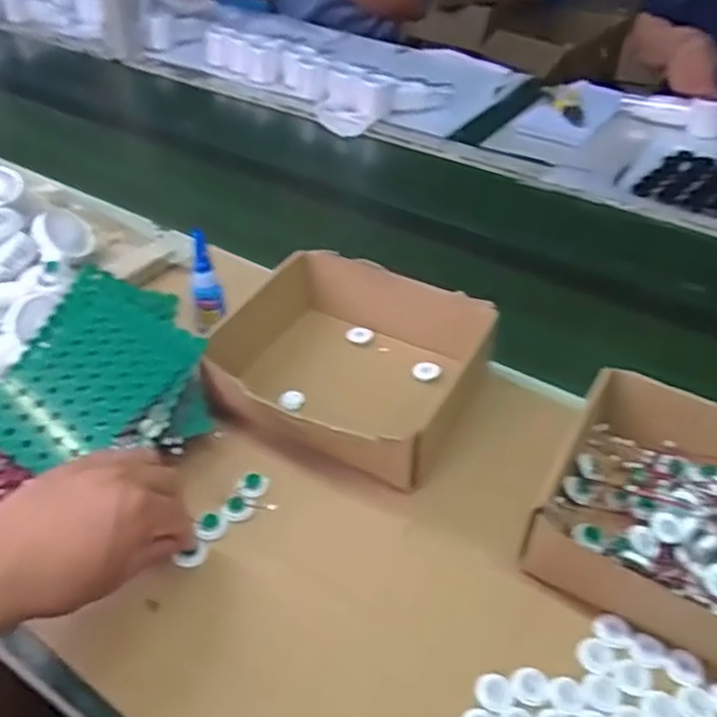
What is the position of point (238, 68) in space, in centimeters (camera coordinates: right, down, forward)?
(-22.5, -54.5, 129.7)

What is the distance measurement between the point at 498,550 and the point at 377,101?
815 mm

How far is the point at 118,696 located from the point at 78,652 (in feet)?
0.13

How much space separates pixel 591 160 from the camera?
102.3 cm

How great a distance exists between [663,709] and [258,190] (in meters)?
1.23

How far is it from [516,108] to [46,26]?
1.02m

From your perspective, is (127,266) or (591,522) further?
(127,266)

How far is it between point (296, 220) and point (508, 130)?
21.01 inches

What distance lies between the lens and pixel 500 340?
128.7cm

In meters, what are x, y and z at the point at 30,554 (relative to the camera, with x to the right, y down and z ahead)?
(-0.177, 0.106, 0.374)

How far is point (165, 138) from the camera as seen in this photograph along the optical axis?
1.41 metres

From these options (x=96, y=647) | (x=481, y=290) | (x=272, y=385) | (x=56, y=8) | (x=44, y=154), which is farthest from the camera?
(x=44, y=154)

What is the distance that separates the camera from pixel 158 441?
533mm

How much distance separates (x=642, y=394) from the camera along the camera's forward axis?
56.7cm

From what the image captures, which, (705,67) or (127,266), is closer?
(127,266)

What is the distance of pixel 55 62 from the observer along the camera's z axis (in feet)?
4.71

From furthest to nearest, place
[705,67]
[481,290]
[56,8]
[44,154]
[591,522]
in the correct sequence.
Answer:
[44,154] → [56,8] → [481,290] → [705,67] → [591,522]

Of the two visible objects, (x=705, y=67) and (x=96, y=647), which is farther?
(x=705, y=67)

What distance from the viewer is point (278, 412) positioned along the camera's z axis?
553mm

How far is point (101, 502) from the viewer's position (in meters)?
0.41

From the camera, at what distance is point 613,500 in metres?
0.54

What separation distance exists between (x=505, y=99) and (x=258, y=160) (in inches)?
19.70

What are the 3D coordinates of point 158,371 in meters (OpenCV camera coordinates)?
(-0.159, 0.011, 0.549)
